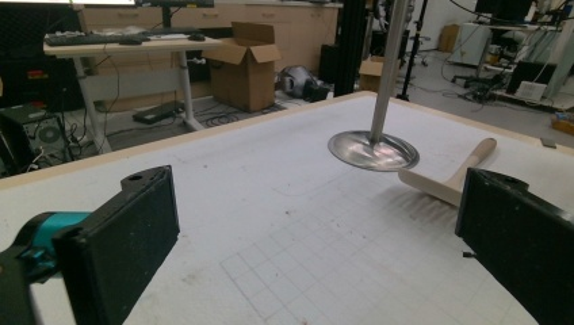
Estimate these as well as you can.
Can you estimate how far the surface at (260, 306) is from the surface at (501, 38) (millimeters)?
It comes to 4414 millimeters.

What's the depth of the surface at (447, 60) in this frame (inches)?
It's roughly 162.3 inches from the lens.

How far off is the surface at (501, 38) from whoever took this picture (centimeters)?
About 345.9 centimeters.

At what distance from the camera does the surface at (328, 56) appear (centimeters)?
It's 294.5 centimeters away.

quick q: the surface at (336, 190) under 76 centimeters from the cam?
yes

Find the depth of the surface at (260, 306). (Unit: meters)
Roughly 0.236 meters.

